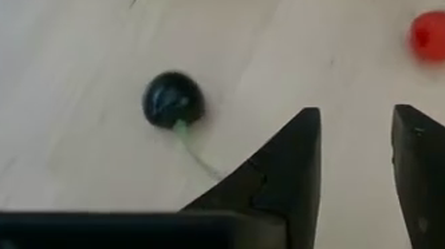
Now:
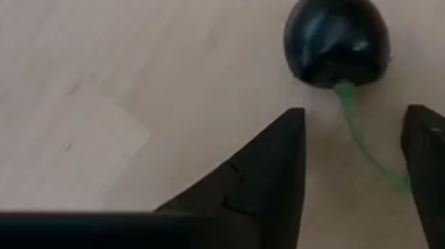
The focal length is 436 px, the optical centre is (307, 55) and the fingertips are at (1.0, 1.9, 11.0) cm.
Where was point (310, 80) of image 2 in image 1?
[156, 126]
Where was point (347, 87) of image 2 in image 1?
[182, 124]
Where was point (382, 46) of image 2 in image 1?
[198, 100]
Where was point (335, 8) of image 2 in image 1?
[169, 82]
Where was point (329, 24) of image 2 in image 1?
[166, 91]
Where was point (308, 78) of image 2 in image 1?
[155, 124]
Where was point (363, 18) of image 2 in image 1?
[185, 85]
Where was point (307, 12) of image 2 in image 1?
[154, 87]
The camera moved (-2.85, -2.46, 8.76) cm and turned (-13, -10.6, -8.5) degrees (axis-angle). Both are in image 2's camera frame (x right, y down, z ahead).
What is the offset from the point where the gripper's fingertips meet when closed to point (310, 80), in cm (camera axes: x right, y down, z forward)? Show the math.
Match in image 1: (156, 126)
Lens distortion: small
Without the rotation = (156, 126) rotated by (13, 10.6, 8.5) degrees = (241, 9)
Disparity in y = 9 - 80 = -71 px
Pixels from centre = 9 - 55 = -46 px
Depth = (focal length * move down - pixels from centre * move ahead) / disparity = (436 * (-2.46) - (-46) * 8.76) / (-71) = (-1072.56 - (-402.96)) / (-71) = -669.6 / (-71) = 9.4 cm
Right of the camera = (x - centre x) * depth / focal length = (310 - 307) * 9.4 / 436 = 0.1 cm
Down from the camera = (y - centre y) * depth / focal length = (80 - 55) * 9.4 / 436 = 0.5 cm
Offset = (right, down, depth) - fingertips = (0.1, 0.5, 9.4) - (1.0, 1.9, 11.0) = (-0.9, -1.4, -1.6) cm
Between the fingers? no
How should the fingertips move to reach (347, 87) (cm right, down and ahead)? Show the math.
Match in image 1: (182, 124)
Lens distortion: small
Without the rotation = (182, 124) rotated by (13, 10.6, 8.5) degrees = (265, 11)
Disparity in x = 265 - 347 = -82 px
Pixels from centre = 265 - 307 = -42 px
Depth = (focal length * move right - pixels from centre * move ahead) / disparity = (436 * (-2.85) - (-42) * 8.76) / (-82) = (-1242.6 - (-367.92)) / (-82) = -874.68 / (-82) = 10.7 cm
Right of the camera = (x - centre x) * depth / focal length = (347 - 307) * 10.7 / 436 = 1.0 cm
Down from the camera = (y - centre y) * depth / focal length = (87 - 55) * 10.7 / 436 = 0.8 cm
Offset = (right, down, depth) - fingertips = (1.0, 0.8, 10.7) - (1.0, 1.9, 11.0) = (0.0, -1.1, -0.3) cm
Between the fingers? maybe
